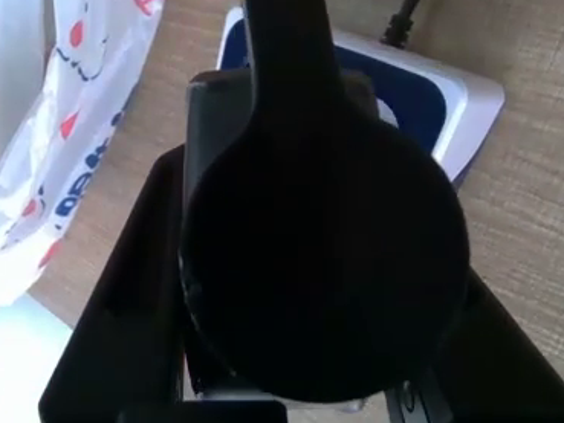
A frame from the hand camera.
Next: the point at (37, 132) or the scanner @ (457, 96), which is closer to the camera? -> The scanner @ (457, 96).
Given 190 mm, is the point at (95, 139) nearer the camera than that? -> No.
I want to know how far the point at (49, 119) is from the camera. -> 221 mm.
